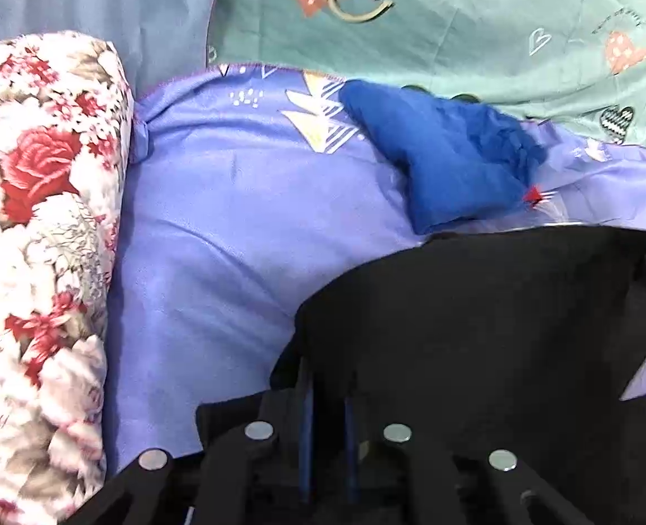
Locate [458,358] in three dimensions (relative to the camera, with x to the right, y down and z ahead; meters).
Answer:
(0.061, 0.042, 0.141)

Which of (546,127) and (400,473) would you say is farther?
(546,127)

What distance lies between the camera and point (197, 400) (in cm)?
19.8

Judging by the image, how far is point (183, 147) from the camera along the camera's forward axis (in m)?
0.286

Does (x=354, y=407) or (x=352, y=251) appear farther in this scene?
(x=352, y=251)

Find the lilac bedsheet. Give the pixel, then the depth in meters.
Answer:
[225,236], 0.257 meters

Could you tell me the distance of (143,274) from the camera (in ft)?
0.773

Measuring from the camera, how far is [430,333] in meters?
0.145

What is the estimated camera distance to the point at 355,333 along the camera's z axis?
142mm

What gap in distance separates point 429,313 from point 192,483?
121 mm

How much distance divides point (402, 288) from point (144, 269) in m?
0.191

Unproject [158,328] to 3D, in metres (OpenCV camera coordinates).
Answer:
(-0.115, 0.044, 0.219)

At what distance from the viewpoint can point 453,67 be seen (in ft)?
1.208

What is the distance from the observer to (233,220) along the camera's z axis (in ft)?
0.869

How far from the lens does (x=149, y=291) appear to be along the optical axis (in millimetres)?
231

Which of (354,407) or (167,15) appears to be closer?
(354,407)

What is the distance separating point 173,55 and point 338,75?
0.200 metres

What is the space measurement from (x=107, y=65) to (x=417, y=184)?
0.312 meters
